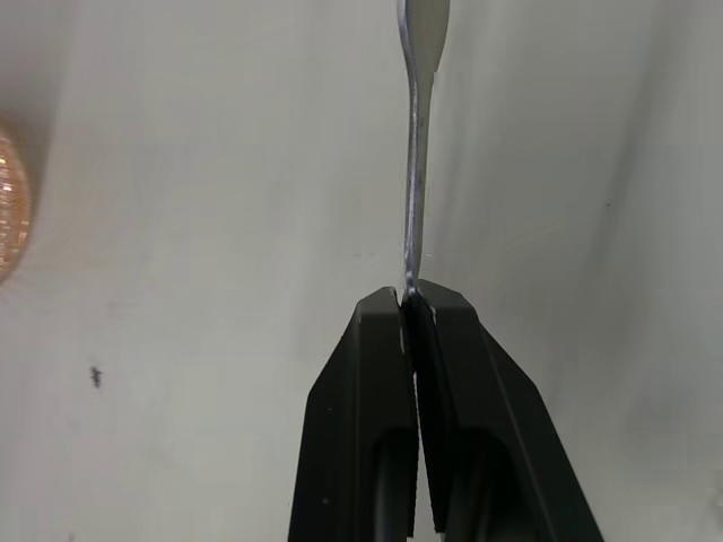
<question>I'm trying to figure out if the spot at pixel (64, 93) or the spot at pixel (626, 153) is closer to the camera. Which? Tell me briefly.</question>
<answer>The spot at pixel (626, 153) is the nearer one.</answer>
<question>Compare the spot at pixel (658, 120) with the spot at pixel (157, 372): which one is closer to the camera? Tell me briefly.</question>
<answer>The spot at pixel (658, 120), it seems.</answer>
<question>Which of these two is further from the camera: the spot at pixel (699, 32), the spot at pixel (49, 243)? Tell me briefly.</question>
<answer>The spot at pixel (49, 243), it's more distant.</answer>
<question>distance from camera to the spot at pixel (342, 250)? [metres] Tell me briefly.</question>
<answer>Around 0.133m.</answer>
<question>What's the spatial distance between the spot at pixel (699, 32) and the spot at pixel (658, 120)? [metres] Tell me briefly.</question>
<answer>My estimate is 0.024m.</answer>
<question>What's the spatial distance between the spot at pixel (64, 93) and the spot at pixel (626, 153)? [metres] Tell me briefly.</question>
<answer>I'd say 0.178m.</answer>
